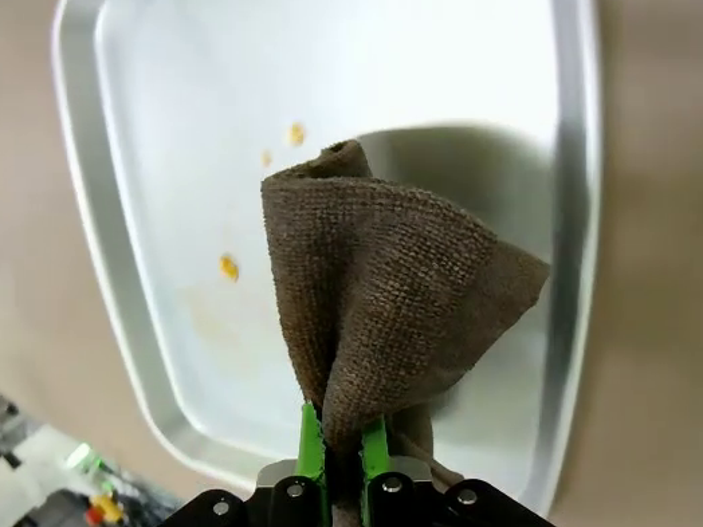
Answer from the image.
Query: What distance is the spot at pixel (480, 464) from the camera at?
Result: 25.7 cm, roughly.
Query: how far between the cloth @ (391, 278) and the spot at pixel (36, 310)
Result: About 49.2 cm, straight-line.
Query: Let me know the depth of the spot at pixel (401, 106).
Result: That's 20.6 cm.
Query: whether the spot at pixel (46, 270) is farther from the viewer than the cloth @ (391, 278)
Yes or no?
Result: yes
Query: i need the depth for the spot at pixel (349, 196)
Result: Somewhere near 11.6 cm.
